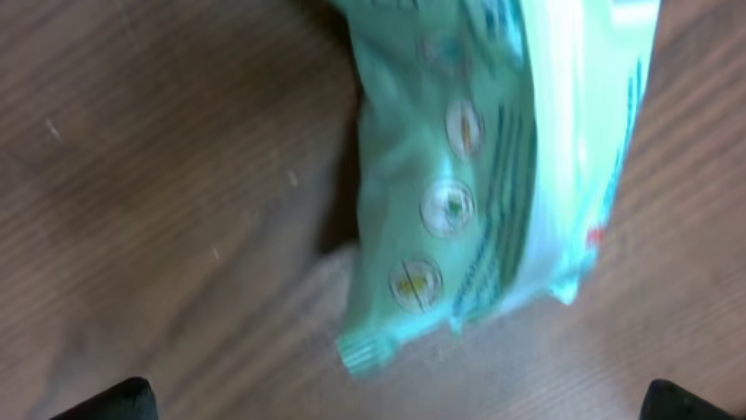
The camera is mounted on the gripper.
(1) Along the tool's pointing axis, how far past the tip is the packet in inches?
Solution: 0.6
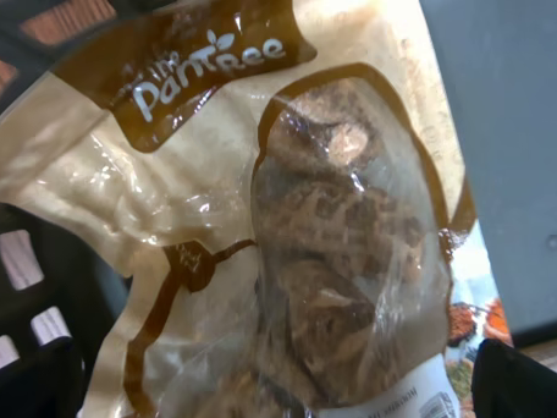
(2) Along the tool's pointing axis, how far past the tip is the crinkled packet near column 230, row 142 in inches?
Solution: 2.1
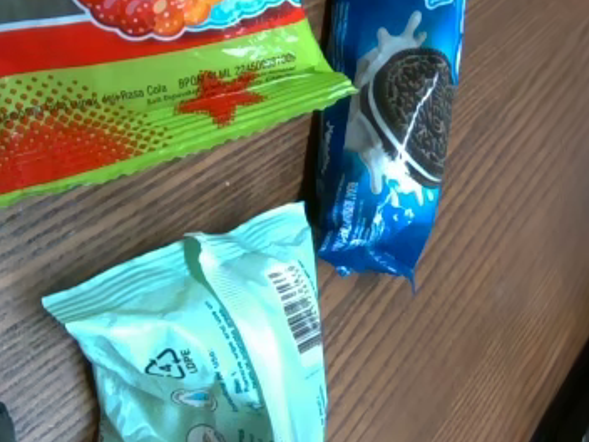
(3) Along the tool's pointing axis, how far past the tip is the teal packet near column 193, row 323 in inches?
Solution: 1.4
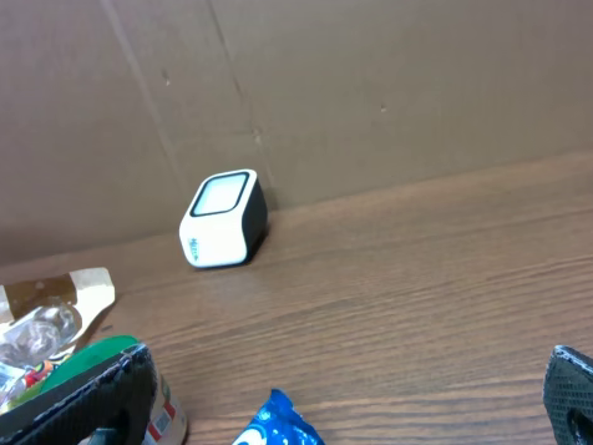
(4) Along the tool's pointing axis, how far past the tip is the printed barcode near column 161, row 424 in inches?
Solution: 4.8
